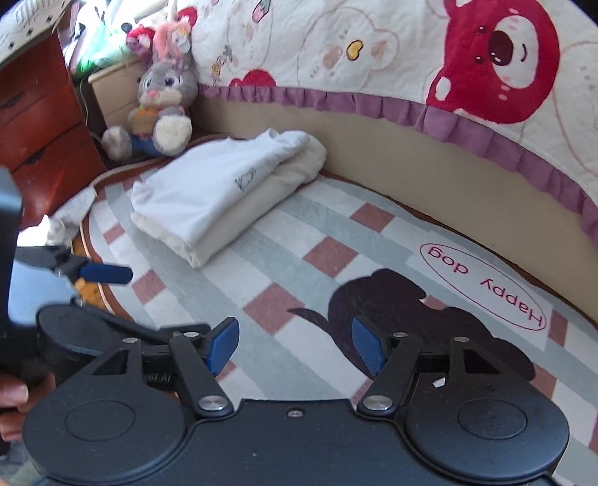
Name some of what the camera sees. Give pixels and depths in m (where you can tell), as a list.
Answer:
- purple-frilled quilt (411,112): 0.394 m
- red wooden cabinet (41,123)

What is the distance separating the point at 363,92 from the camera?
432 mm

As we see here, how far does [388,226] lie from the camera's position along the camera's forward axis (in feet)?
1.625

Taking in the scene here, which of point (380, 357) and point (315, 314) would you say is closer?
point (380, 357)

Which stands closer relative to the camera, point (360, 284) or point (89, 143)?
point (360, 284)

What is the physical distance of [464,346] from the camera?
3.04 inches

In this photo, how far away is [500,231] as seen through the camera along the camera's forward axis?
1.303 ft

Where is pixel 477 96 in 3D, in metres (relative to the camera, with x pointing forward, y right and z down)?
(0.269, 0.249, -0.221)

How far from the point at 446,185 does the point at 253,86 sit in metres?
0.513

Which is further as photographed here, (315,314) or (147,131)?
(147,131)

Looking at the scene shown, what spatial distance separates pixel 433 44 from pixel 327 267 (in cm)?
40.5

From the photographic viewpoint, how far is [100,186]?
61.8 cm

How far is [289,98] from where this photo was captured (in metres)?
0.558

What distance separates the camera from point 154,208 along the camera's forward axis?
0.441 meters

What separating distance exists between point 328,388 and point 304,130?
54.7 centimetres

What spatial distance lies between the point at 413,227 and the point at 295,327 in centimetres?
29.0

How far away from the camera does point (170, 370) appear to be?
77 mm

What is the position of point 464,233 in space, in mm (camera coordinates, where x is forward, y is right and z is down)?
(464, 326, -49)
